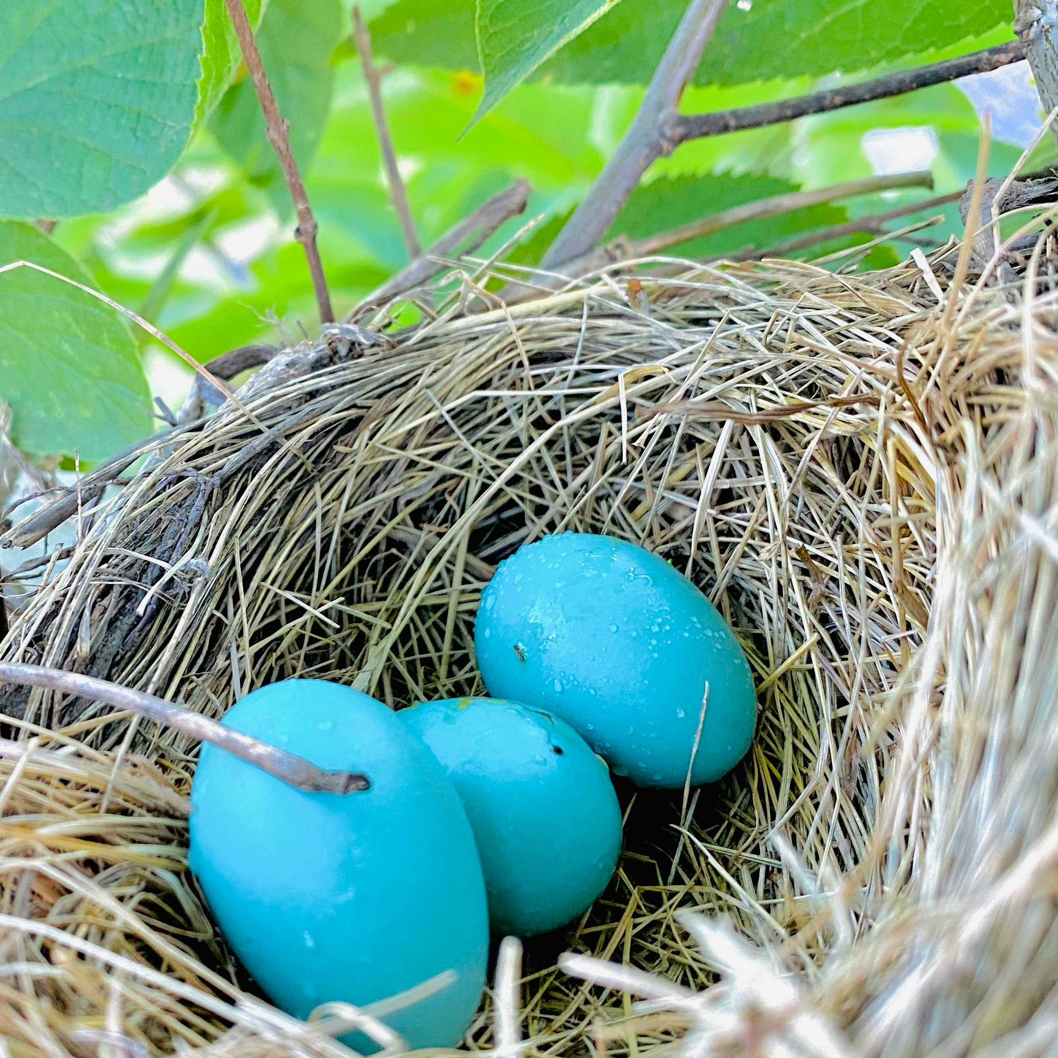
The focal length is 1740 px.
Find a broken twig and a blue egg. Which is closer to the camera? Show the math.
Broken twig: at (384, 136), depth ≈ 19.8 cm
Blue egg: at (341, 865), depth ≈ 13.6 cm
Compare the depths: 13.6 < 19.8
Closer to the camera: blue egg
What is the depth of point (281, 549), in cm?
17.1
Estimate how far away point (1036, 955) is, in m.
0.10
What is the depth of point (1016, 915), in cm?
10.4
